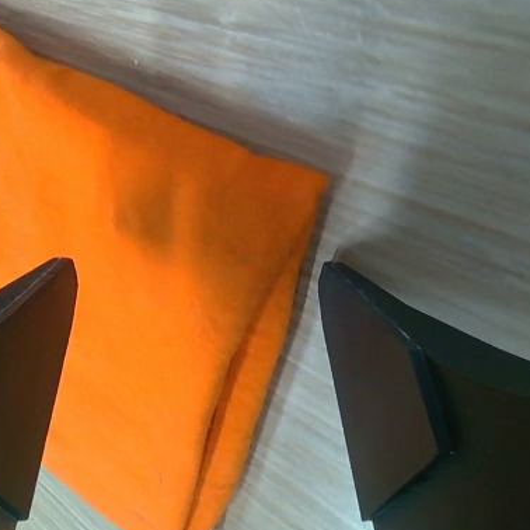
Input: What's the forward offset of the shirt at 35,189 from the fingertips along the tool axis?
Output: Approx. 4.1 centimeters
Input: The shirt at 35,189, relative to the gripper: left side or right side?
Output: Left
